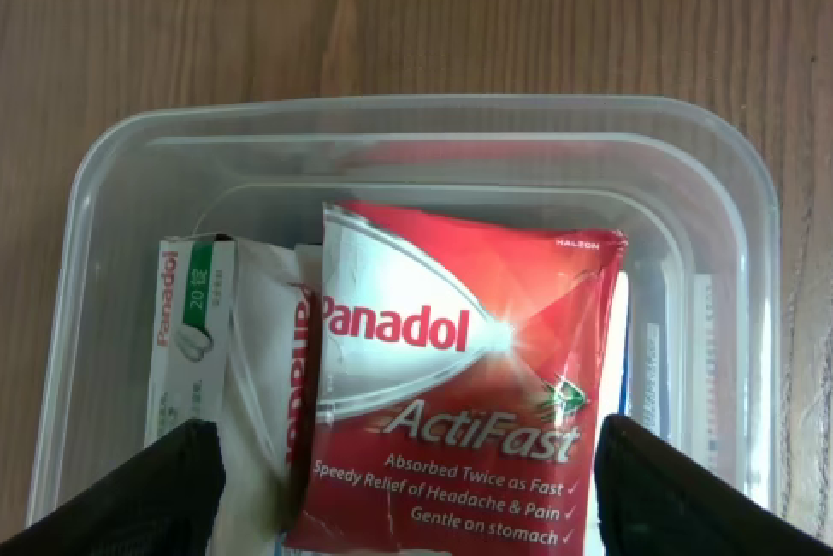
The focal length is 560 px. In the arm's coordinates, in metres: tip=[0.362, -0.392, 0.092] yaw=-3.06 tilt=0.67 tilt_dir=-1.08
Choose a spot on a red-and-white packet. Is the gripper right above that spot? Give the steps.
Red-and-white packet: at (467, 301)
Where the gripper would land: (427, 422)
Gap right in the image: about 0.009 m
Gap up in the image: about 0.026 m
Image right, in the arm's axes = (cos(yaw), sin(yaw)) = (cos(-3.06), sin(-3.06)) = (-0.997, -0.082)
Image up, in the arm's axes = (-sin(yaw), cos(yaw)) = (0.082, -0.997)
Move = gap right * image right + gap up * image up = 0.009 * (-0.997, -0.082) + 0.026 * (0.082, -0.997) = (-0.007, -0.027) m
Goal = tip + move = (0.362, -0.392) + (-0.007, -0.027) = (0.355, -0.419) m
Distance to move = sqrt((-0.007)^2 + (-0.027)^2) = 0.028 m
Lined up (within 0.02 m)? 0.028 >= 0.02, so no
